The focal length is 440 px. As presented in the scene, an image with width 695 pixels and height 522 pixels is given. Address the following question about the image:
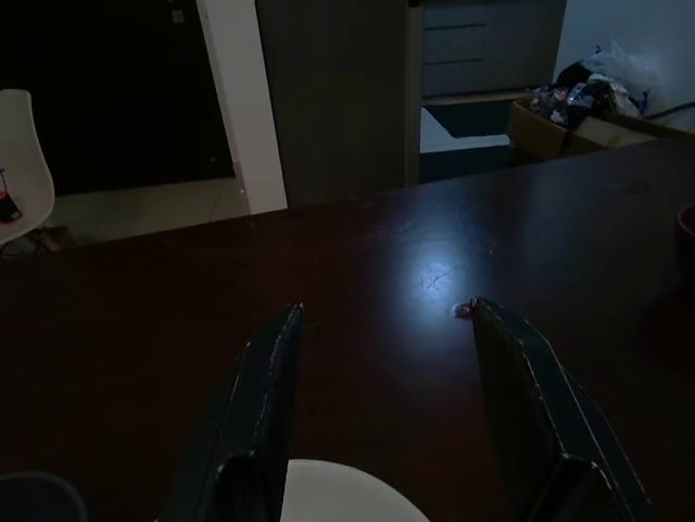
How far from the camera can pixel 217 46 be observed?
1.17 meters

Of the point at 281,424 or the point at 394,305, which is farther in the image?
the point at 394,305

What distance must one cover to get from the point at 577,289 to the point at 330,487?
0.29 meters

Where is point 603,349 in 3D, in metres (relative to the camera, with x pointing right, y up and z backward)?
(0.189, -0.065, -0.330)

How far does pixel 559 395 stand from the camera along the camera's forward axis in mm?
74

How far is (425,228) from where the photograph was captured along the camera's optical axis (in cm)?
48.5

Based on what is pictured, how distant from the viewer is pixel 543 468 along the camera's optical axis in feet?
0.23

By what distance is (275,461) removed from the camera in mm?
75

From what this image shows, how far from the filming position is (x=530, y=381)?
0.255 feet

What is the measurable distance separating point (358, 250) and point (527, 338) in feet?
1.22

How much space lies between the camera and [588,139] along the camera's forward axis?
4.791 feet

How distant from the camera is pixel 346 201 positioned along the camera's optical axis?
55.0 centimetres

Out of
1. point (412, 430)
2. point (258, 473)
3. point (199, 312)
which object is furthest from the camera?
point (199, 312)

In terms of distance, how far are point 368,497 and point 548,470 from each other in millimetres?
162

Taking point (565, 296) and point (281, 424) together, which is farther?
point (565, 296)

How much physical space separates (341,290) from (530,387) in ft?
1.08

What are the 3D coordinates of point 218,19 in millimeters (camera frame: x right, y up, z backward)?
(-343, 632, -1137)

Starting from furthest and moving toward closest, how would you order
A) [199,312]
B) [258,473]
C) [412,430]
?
[199,312]
[412,430]
[258,473]

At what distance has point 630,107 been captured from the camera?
149.8 cm

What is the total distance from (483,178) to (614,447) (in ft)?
1.80

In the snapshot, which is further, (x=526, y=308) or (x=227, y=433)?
(x=526, y=308)

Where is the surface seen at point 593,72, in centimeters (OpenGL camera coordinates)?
(86.4, 68.0, -156.3)

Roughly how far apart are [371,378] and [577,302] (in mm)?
193
